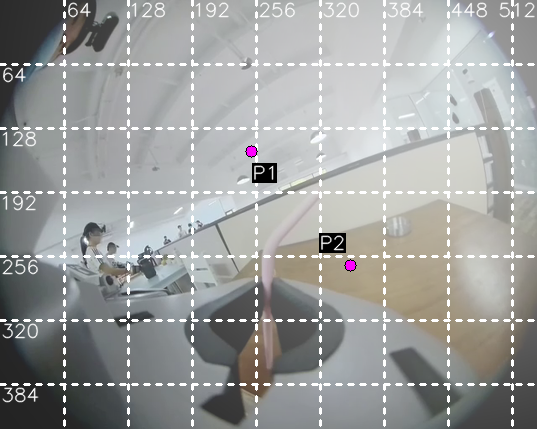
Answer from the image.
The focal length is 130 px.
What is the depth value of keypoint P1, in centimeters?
approx. 474.6cm

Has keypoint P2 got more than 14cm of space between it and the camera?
yes

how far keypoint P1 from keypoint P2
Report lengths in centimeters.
approx. 525.8cm

